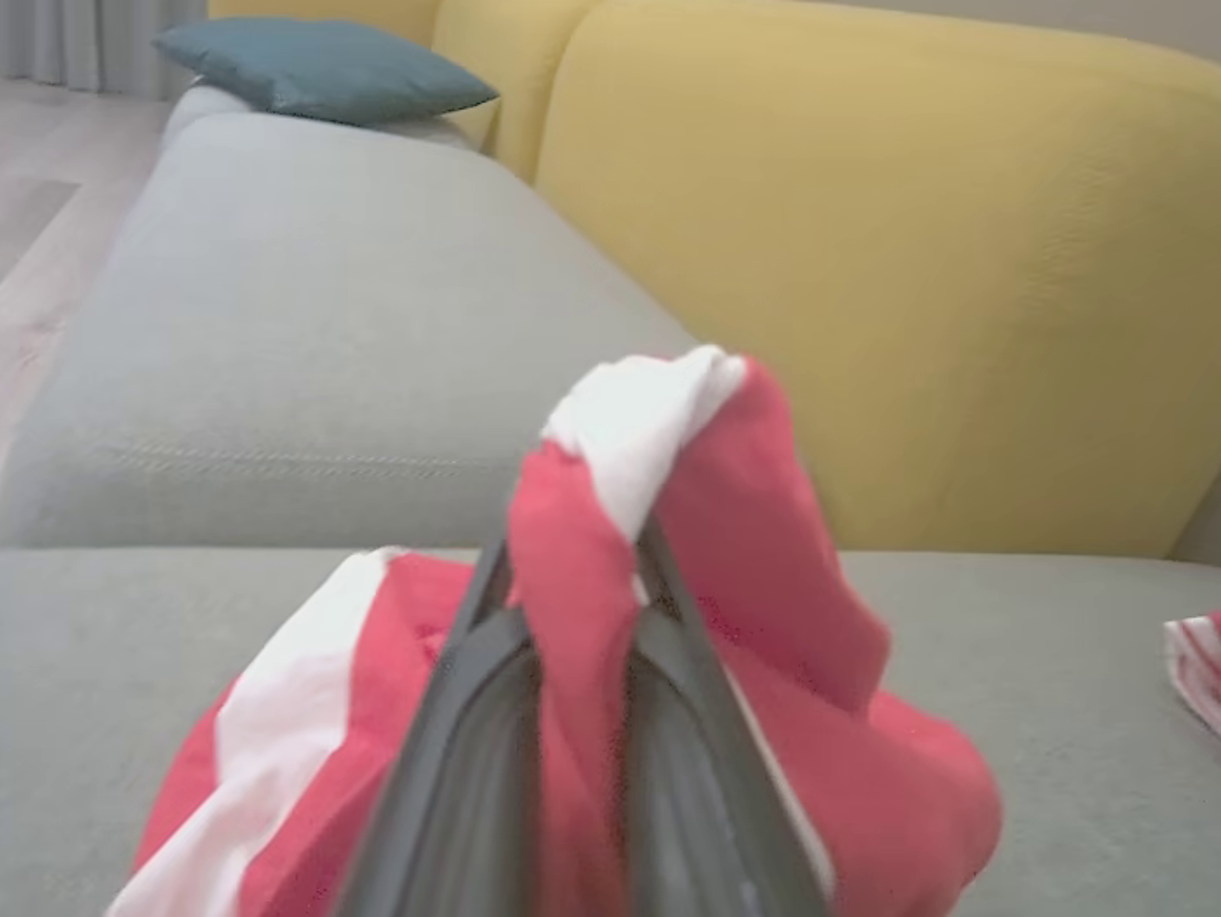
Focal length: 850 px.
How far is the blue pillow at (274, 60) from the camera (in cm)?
159.7
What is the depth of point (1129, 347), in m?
0.579
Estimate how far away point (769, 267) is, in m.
0.810
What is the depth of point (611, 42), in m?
1.275
